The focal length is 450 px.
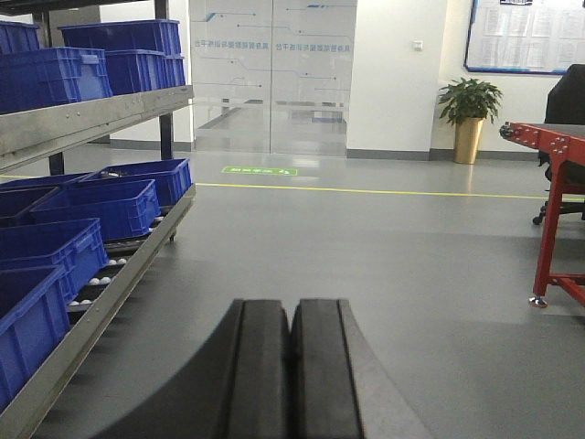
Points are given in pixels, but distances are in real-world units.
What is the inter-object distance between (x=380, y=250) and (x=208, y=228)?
108.0 cm

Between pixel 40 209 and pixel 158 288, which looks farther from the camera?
pixel 158 288

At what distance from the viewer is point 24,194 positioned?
185.4cm

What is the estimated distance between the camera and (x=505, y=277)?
2.323 metres

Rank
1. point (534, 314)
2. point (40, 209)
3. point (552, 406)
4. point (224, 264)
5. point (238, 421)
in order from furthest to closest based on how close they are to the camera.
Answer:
point (224, 264) > point (534, 314) > point (40, 209) > point (552, 406) > point (238, 421)

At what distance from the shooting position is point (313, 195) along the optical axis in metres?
3.677

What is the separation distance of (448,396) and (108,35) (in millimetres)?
1953

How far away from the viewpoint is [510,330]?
185.8 centimetres

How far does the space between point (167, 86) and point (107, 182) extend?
50.9 centimetres

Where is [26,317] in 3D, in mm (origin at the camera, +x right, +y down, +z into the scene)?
(-538, 246, 945)

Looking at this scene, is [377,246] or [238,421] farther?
[377,246]

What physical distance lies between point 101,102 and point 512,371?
161.8cm

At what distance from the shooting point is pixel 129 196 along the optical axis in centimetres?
195.2

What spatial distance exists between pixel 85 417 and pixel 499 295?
5.895ft

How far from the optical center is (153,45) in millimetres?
1999

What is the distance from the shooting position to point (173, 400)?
0.081m

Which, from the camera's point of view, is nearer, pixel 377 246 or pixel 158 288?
pixel 158 288

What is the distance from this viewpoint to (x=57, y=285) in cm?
108.2

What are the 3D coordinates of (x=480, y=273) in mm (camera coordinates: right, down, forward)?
(1018, 383, 2353)

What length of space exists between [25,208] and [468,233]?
248.9 cm

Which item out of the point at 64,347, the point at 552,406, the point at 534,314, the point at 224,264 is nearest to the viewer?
the point at 64,347

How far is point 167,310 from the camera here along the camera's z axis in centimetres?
192.3

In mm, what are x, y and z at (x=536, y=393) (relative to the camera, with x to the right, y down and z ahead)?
(833, 641, 1501)
